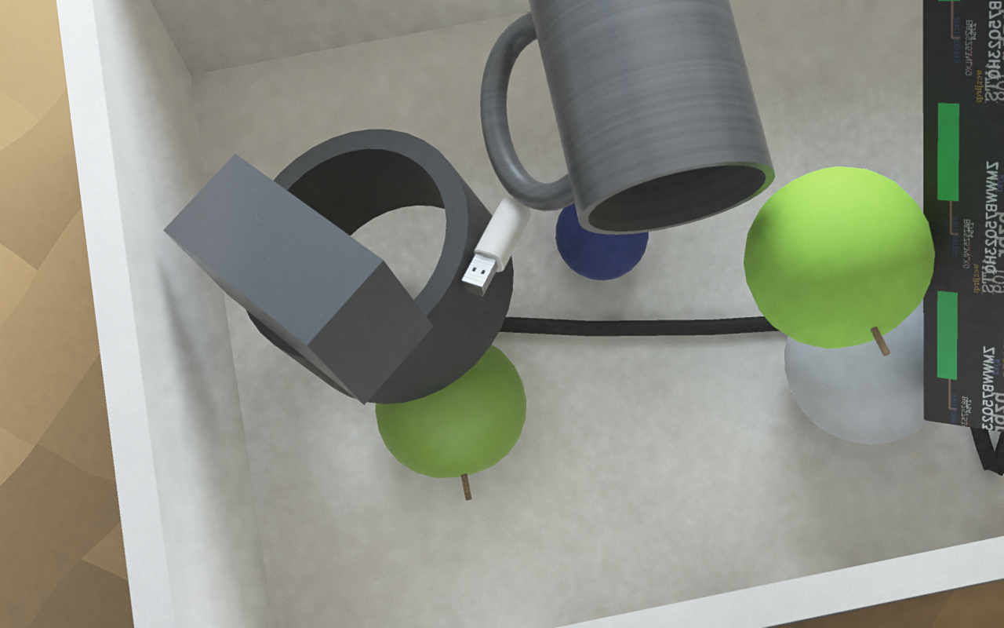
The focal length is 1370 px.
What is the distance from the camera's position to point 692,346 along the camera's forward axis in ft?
1.916

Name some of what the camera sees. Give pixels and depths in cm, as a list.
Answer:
- mug [634,112]: 42.4 cm
- plug [496,244]: 48.2 cm

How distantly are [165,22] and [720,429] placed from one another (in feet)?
0.944

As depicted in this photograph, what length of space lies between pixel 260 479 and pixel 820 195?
0.263 metres

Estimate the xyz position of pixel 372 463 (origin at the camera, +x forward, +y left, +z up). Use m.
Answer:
(0.573, 0.054, -0.063)

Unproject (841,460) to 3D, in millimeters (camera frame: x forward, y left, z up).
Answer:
(570, -141, -61)

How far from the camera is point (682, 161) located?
1.371 ft

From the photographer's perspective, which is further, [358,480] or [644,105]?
[358,480]

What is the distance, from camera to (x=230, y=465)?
531 mm

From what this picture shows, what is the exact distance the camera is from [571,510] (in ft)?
1.859

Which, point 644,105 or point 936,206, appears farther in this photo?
point 936,206

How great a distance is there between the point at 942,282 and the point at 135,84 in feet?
0.960

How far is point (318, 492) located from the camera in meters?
0.570

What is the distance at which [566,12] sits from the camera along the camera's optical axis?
44.1cm

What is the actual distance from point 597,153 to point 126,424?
6.54 inches

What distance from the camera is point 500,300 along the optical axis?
512mm

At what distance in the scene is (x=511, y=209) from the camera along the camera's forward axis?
488 mm

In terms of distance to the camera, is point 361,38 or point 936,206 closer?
point 936,206
